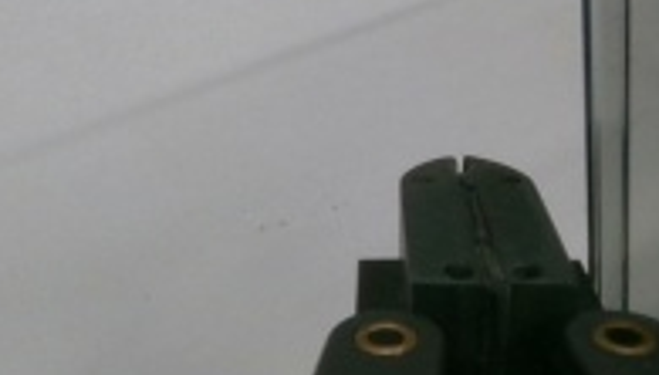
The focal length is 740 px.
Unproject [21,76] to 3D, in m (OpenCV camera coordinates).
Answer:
(-0.095, -0.035, 0.236)

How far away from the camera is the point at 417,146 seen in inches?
8.82

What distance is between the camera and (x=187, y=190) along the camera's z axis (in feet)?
0.672

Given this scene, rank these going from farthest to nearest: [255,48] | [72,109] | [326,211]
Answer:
[255,48]
[72,109]
[326,211]

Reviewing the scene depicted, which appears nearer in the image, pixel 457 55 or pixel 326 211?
pixel 326 211

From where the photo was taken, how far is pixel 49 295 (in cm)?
17.7

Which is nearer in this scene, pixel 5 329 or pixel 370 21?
pixel 5 329

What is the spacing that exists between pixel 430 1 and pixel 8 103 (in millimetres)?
158

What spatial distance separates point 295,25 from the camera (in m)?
0.268

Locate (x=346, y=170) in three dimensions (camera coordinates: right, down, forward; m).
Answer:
(0.005, -0.005, 0.215)

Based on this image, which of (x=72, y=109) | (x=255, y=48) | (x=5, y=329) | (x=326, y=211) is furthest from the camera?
(x=255, y=48)

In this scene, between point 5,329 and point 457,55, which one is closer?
point 5,329

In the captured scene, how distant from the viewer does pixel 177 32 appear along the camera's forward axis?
0.260 meters

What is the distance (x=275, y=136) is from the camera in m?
0.224

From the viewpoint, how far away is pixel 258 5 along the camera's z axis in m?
0.277

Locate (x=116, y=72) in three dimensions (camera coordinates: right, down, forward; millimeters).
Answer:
(-68, -37, 241)

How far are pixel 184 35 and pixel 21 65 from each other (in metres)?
0.053

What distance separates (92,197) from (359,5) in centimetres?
13.3

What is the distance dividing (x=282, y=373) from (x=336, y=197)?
0.189 ft

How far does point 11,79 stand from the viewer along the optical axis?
235mm

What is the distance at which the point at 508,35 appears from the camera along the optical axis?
276 millimetres

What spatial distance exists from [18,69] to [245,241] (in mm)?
103

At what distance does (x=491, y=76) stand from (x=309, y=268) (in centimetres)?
11.0
